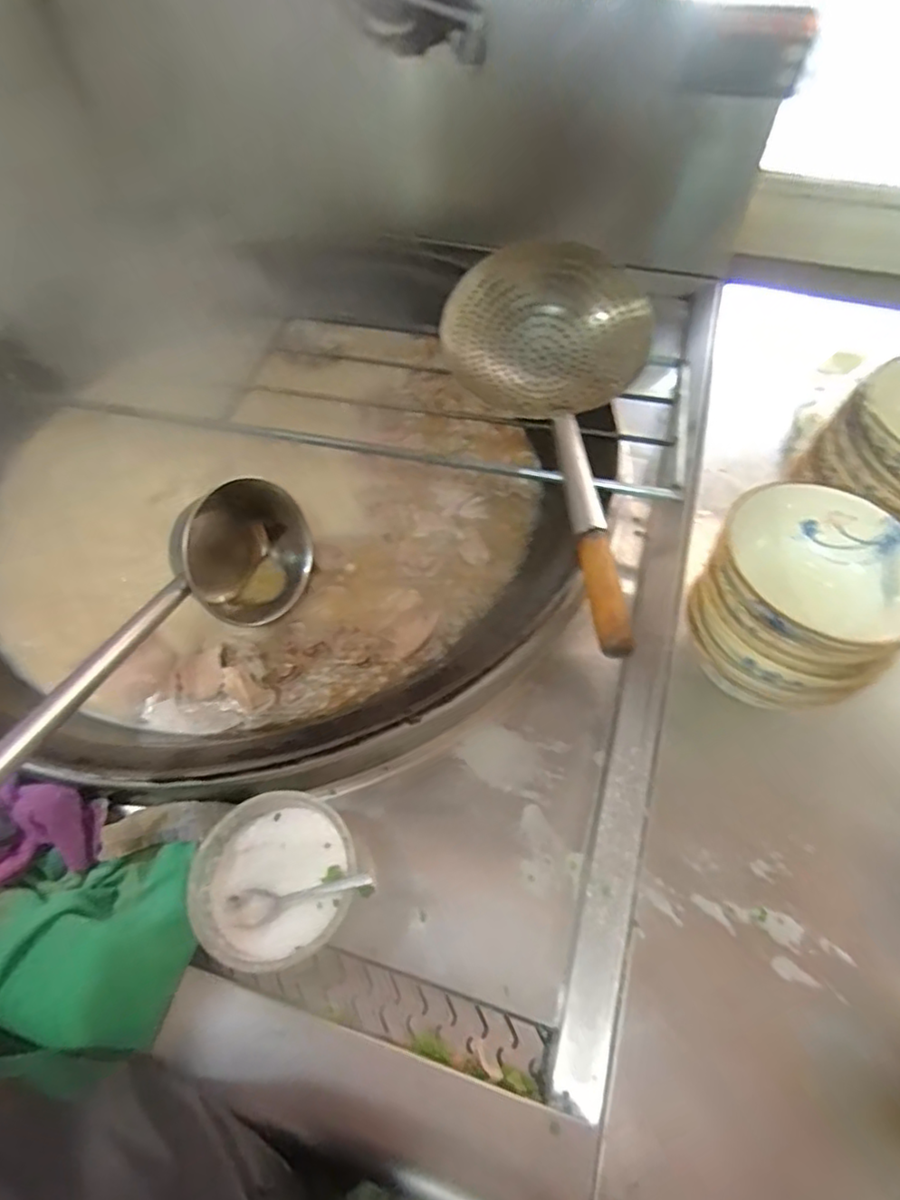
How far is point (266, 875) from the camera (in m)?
0.518
